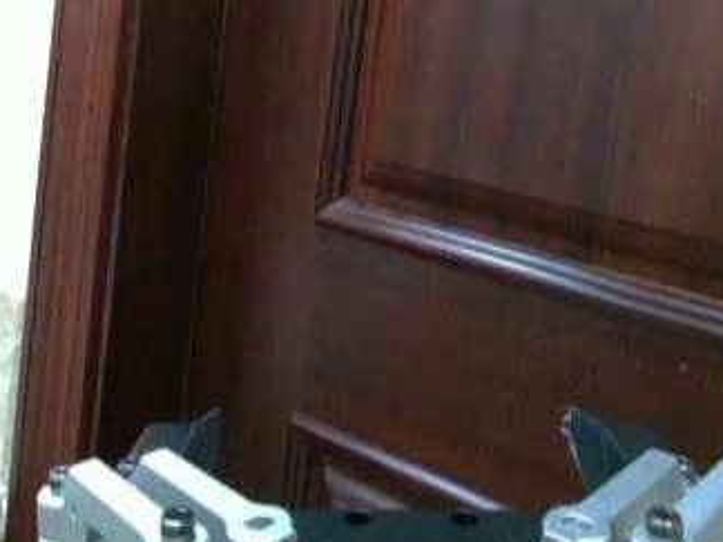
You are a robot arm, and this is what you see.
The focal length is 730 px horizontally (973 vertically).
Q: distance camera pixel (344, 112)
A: 57.6 cm
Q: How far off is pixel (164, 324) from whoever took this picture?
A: 62.4 cm
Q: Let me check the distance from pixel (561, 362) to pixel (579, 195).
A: 8.6 cm
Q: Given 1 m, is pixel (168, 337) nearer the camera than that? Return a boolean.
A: true
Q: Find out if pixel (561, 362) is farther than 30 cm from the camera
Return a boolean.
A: true
